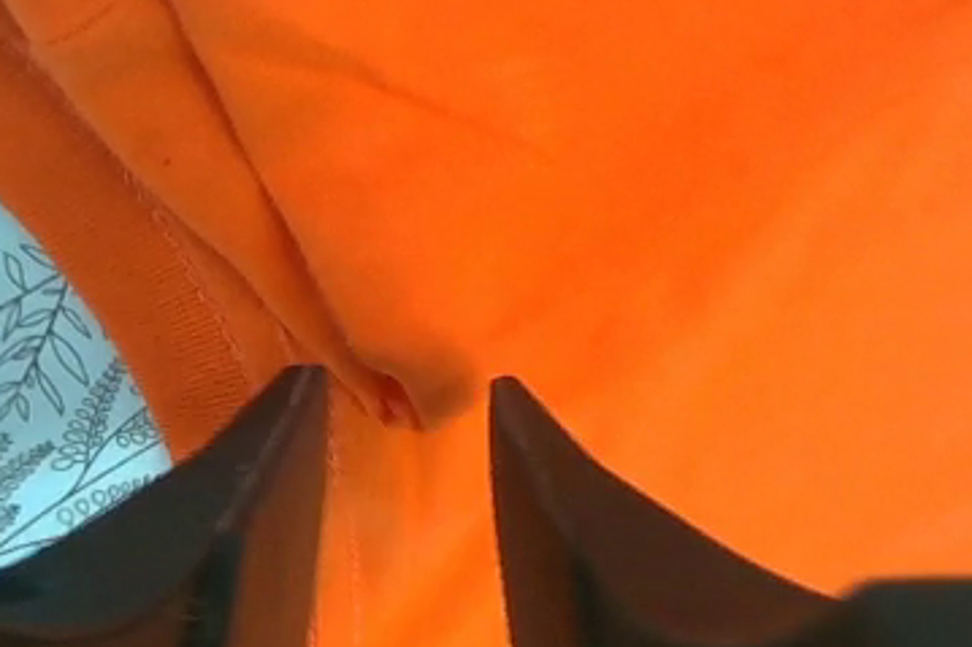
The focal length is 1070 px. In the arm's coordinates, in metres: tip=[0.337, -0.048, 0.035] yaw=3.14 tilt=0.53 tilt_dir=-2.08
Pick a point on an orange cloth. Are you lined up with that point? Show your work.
Orange cloth: pixel (729, 23)
Where the gripper would land: (380, 355)
Gap right in the picture ≈ 0.055 m
Gap up in the picture ≈ 0.046 m
Picture right, in the arm's axes = (cos(yaw), sin(yaw)) = (cos(3.14), sin(3.14)) = (-1.000, 0.002)
Picture up, in the arm's axes = (-sin(yaw), cos(yaw)) = (-0.002, -1.000)
Move = gap right · picture right + gap up · picture up = 0.055 · (-1.000, 0.002) + 0.046 · (-0.002, -1.000) = (-0.055, -0.046) m
Goal = tip + move = (0.337, -0.048) + (-0.055, -0.046) = (0.282, -0.094) m
Distance to move = √((-0.055)² + (-0.046)²) = 0.072 m
Lined up (within 0.02 m)? 0.072 ≥ 0.02, so no
